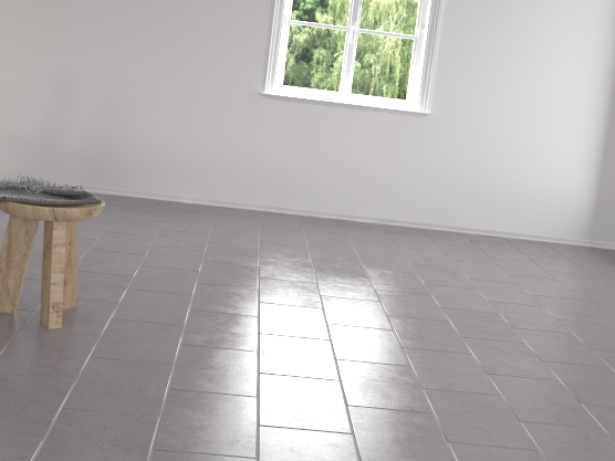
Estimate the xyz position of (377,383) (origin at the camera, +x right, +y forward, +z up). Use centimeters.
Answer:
(26, 368, -56)

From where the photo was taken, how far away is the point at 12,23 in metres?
6.88

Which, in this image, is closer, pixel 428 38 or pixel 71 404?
pixel 71 404

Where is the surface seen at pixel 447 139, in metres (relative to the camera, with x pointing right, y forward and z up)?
(1.03, 7.18, 0.67)

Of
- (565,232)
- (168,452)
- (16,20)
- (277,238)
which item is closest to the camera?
(168,452)

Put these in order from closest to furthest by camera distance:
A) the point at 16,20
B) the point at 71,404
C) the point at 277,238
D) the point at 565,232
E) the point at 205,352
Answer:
1. the point at 71,404
2. the point at 205,352
3. the point at 277,238
4. the point at 16,20
5. the point at 565,232

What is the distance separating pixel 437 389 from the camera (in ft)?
12.1

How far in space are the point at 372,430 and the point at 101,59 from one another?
177 inches

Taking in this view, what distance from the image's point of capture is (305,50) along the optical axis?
7.22 metres

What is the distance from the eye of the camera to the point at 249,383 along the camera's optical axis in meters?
3.52

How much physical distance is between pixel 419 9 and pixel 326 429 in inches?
184

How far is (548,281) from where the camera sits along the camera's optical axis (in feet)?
19.4

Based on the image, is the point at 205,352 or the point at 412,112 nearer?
the point at 205,352

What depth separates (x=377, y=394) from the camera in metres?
3.56

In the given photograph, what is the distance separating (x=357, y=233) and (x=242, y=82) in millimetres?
1390

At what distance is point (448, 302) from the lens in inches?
200

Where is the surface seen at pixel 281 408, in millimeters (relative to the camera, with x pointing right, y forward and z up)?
(-85, 3312, -587)

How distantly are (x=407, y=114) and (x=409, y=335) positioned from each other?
3.06 m

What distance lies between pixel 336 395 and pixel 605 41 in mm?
4606

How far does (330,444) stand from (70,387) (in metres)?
0.89

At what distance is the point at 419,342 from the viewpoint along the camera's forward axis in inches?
169

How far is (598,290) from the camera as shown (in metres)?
5.82
